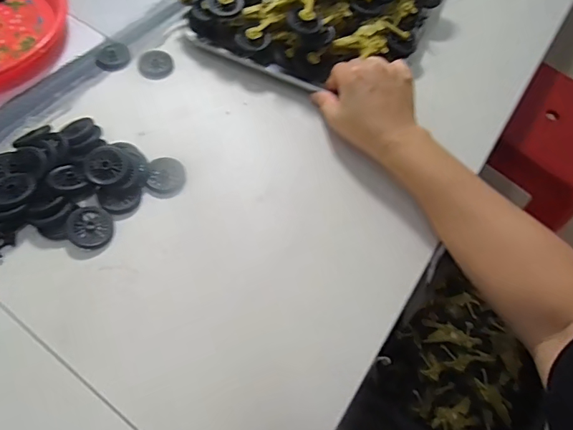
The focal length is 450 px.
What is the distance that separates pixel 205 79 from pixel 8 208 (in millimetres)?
241

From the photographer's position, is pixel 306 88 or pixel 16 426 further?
pixel 306 88

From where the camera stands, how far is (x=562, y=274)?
350 millimetres

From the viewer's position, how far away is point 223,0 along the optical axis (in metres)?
0.464

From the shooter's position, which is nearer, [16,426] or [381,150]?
[16,426]

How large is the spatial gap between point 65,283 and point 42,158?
0.381 ft

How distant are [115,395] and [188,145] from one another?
23.2 centimetres

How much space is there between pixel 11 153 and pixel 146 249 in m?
0.162

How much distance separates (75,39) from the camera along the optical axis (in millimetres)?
501

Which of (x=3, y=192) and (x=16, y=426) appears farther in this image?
(x=3, y=192)

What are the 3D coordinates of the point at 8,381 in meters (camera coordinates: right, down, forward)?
(-0.197, 0.117, 0.318)

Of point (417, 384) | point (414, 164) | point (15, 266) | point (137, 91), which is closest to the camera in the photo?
point (15, 266)

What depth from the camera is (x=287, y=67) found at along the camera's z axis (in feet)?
1.620

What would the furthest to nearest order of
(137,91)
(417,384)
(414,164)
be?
(417,384), (137,91), (414,164)

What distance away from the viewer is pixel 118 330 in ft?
1.142

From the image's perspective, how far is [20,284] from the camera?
353mm

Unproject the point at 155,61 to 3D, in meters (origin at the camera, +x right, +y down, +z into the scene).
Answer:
(-0.149, -0.175, 0.496)

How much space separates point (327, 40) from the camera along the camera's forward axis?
18.69 inches

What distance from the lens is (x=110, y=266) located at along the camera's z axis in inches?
14.68

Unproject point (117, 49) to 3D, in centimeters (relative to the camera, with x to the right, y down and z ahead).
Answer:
(-19.5, -19.1, 49.7)

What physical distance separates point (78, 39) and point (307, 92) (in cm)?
27.5

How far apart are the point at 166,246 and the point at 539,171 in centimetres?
81.6

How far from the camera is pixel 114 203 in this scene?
39.7cm
